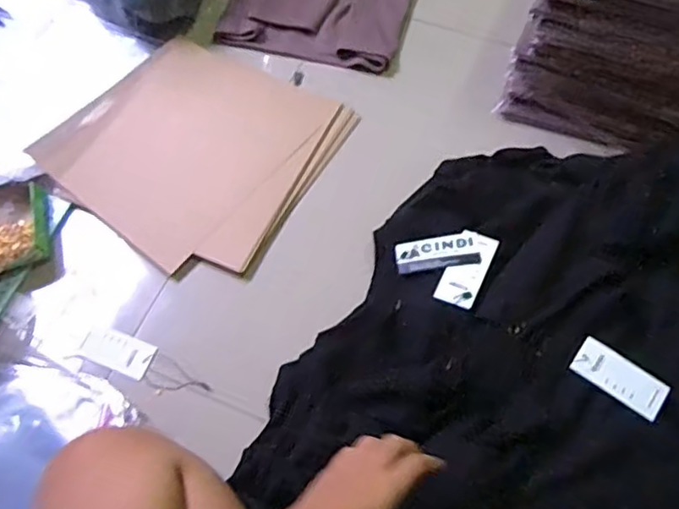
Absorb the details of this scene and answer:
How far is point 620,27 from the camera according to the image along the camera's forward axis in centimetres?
65.9

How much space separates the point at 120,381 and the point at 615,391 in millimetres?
509

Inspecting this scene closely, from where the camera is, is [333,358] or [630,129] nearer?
[333,358]

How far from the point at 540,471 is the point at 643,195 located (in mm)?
312

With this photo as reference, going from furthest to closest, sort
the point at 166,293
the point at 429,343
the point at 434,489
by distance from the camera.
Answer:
1. the point at 166,293
2. the point at 429,343
3. the point at 434,489

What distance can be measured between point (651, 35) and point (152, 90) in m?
0.588

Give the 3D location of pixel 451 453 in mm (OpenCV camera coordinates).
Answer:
(105, 186, 567)

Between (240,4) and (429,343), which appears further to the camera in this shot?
(240,4)

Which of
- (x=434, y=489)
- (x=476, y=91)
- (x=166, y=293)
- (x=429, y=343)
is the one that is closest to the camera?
(x=434, y=489)

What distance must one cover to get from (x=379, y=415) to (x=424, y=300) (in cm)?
13.5

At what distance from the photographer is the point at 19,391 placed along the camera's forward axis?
2.194 feet

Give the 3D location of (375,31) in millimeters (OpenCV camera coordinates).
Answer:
(51, -308, 871)

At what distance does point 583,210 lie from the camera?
66.0cm

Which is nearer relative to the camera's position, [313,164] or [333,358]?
[333,358]

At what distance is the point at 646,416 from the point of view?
1.920 ft

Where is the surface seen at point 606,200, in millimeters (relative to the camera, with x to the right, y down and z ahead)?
(287, -57, 661)

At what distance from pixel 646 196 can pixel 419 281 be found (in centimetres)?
25.8

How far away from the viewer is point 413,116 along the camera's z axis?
0.811 metres

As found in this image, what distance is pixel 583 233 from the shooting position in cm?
65.1

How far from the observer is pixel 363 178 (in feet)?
2.513

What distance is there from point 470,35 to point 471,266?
37.4 centimetres

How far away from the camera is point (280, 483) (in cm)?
55.7

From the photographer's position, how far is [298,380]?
636 mm
